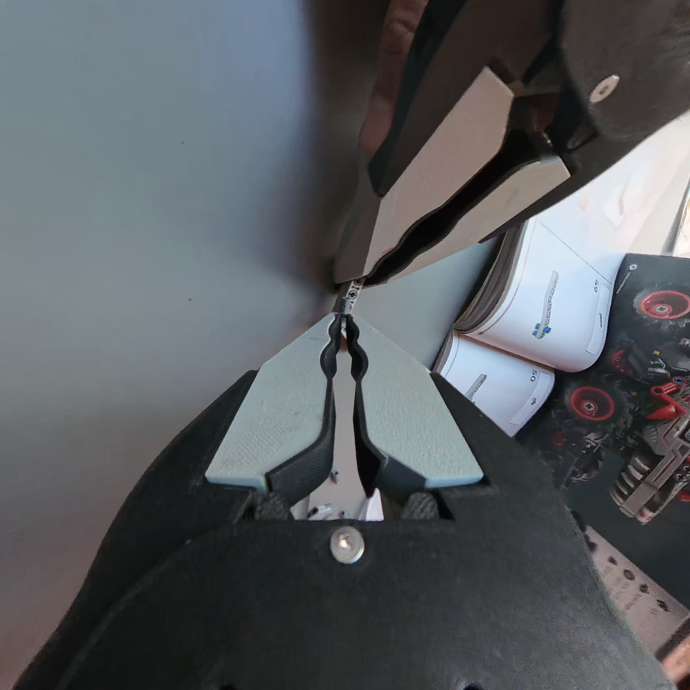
Figure out whether the surface at (519,7) or the surface at (468,213) is nearer the camera.
(1) the surface at (519,7)
(2) the surface at (468,213)
1
Are the camera and the surface at (269,336) separated by more than 30 centimetres?
(1) Yes
(2) No
2
what is distance of the surface at (152,25) to the camera
(1) 11 centimetres
(2) 6 centimetres
(3) 18 centimetres
(4) 30 centimetres
1
Along the viewing direction, how far away is the surface at (157,59)?
(1) 11 centimetres
(2) 45 centimetres
(3) 22 centimetres
1
How much distance separates the camera from the surface at (385,114)?
(1) 18 centimetres
(2) 10 centimetres
2
